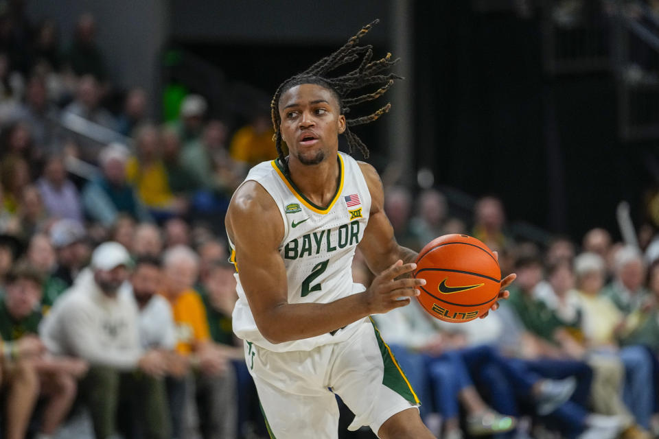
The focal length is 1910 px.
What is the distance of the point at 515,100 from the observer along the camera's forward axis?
26734mm

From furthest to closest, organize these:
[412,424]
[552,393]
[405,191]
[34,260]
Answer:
[405,191]
[552,393]
[34,260]
[412,424]

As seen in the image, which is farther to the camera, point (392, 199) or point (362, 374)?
point (392, 199)

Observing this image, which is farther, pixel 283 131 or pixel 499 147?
pixel 499 147

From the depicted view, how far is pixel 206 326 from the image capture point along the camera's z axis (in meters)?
15.2

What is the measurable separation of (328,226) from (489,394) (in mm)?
8381

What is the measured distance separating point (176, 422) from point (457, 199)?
43.4 ft

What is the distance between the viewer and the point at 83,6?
26312mm

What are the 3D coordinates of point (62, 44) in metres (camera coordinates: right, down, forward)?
(-3.56, -2.33, 25.44)

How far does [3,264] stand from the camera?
44.5 feet

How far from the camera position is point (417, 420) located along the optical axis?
320 inches

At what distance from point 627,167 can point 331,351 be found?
16.8 m

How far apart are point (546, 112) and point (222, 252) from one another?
31.1 ft

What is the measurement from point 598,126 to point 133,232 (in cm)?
1054

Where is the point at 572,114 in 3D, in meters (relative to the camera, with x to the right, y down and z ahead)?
(3.27, -1.41, 25.70)

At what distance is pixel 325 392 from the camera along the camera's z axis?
8539 mm

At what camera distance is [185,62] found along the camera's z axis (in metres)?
26.0

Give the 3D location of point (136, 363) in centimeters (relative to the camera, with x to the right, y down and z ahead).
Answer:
(-137, 102, 1355)

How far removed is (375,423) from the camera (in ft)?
26.9

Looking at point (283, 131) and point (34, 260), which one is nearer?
point (283, 131)

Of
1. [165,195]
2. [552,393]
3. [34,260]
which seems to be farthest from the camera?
[165,195]

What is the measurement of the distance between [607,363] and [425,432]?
9.55 meters

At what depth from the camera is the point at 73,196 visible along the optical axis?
17656mm
